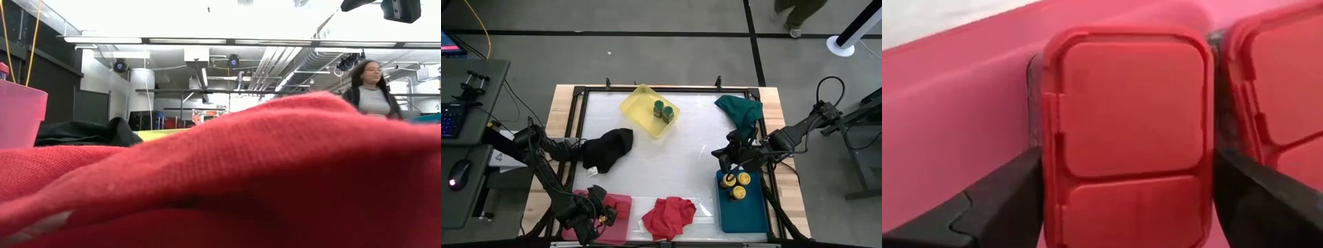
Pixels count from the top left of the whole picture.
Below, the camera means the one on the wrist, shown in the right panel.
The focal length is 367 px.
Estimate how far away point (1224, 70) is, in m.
0.12
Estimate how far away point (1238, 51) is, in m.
0.12
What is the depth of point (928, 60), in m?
0.17
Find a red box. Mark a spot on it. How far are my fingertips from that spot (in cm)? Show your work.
Where the fingertips would meet: pixel (1133, 165), depth ≈ 11.0 cm
Red box: pixel (1127, 161), depth ≈ 10.2 cm
Ahead = object depth − fingertip depth = 10.2 − 11.0 = -0.8 cm
Right of the fingertips ≈ -0.2 cm
Down from the fingertips ≈ -0.2 cm
Total distance = √(ahead² + right² + down²) = √((-0.8)² + (-0.2)² + (-0.2)²) = 0.8 cm
